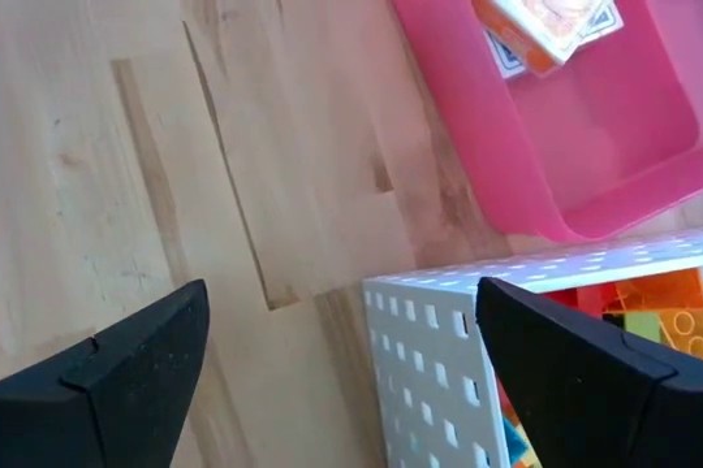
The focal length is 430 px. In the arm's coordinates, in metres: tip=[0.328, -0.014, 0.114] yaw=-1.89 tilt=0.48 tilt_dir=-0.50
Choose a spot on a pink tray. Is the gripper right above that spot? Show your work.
Pink tray: at (594, 142)
Going straight down, the gripper lands at: (312, 292)
Offset right in the picture ≈ 0.180 m
Offset up in the picture ≈ 0.093 m
Picture right, in the arm's axes = (cos(yaw), sin(yaw)) = (cos(-1.89), sin(-1.89)) = (-0.314, -0.949)
Picture up, in the arm's axes = (-sin(yaw), cos(yaw)) = (0.949, -0.314)
Move = offset right × picture right + offset up × picture up = 0.180 × (-0.314, -0.949) + 0.093 × (0.949, -0.314) = (0.032, -0.200) m
New position = tip + move = (0.328, -0.014) + (0.032, -0.200) = (0.360, -0.214) m
Length of the move = √(0.032² + (-0.200)²) = 0.203 m
Lined up (within 0.02 m)? 0.203 ≥ 0.02, so no
